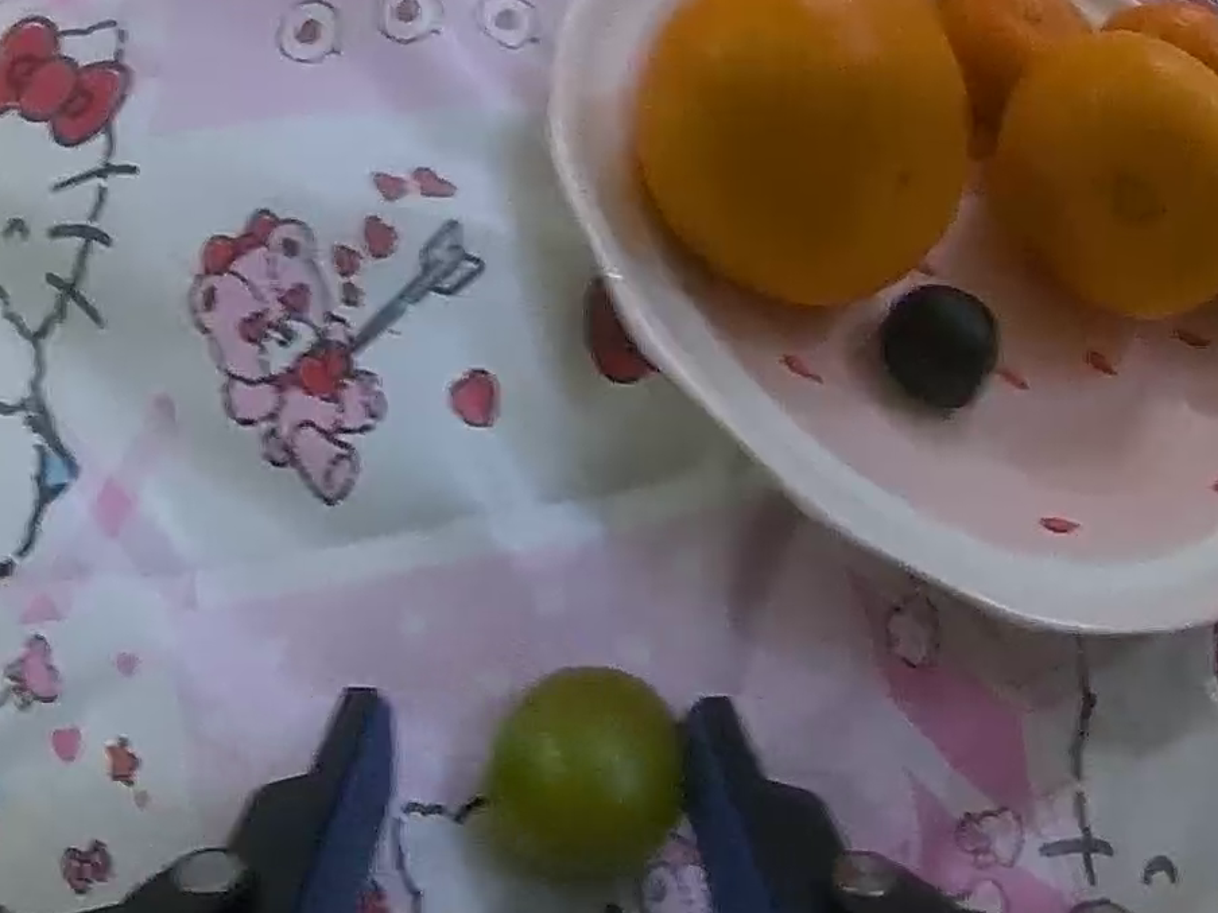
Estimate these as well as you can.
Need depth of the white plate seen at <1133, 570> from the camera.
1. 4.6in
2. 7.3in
1. 4.6in
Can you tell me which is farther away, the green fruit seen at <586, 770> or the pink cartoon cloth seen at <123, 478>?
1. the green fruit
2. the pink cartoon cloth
2. the pink cartoon cloth
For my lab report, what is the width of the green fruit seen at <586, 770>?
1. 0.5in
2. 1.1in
2. 1.1in
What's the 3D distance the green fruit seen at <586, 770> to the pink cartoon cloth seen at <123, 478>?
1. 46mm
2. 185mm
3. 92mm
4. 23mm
3. 92mm
